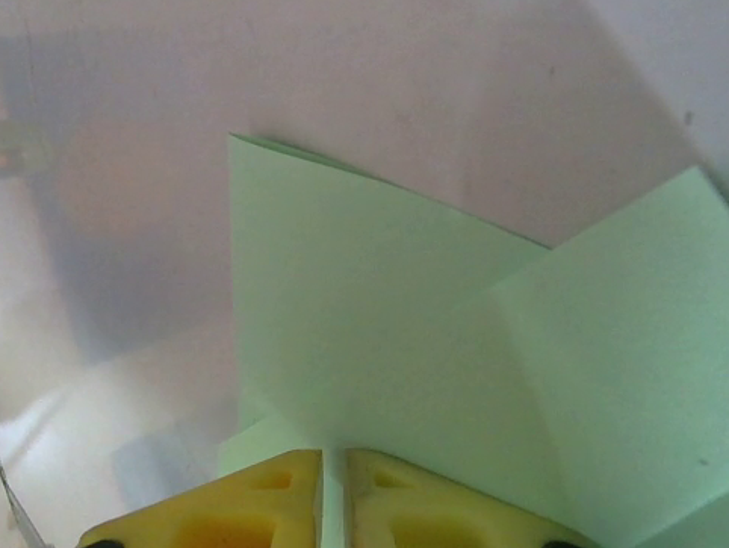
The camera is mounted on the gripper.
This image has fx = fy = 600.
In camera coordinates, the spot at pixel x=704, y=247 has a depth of 0.05 meters.
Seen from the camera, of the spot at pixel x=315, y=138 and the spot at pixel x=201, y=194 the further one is the spot at pixel x=201, y=194.
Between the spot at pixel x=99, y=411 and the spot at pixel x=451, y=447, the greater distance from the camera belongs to the spot at pixel x=99, y=411.
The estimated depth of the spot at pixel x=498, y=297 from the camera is 0.07 meters.
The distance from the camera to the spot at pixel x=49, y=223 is 0.19 meters.
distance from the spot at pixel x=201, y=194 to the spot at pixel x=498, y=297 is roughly 0.06 meters
